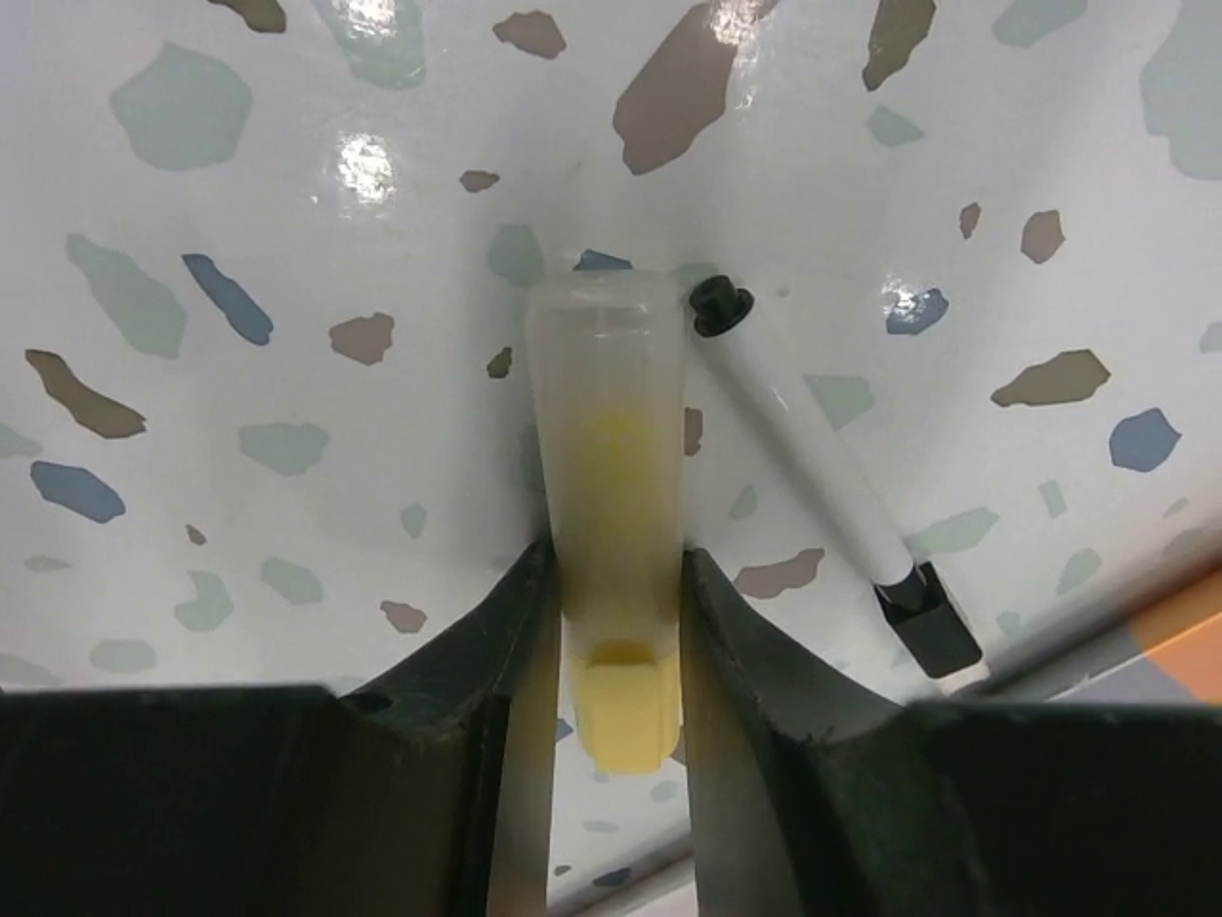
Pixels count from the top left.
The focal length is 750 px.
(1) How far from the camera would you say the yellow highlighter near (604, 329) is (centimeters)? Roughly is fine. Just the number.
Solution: 11
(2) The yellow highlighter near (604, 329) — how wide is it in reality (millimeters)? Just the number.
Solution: 22
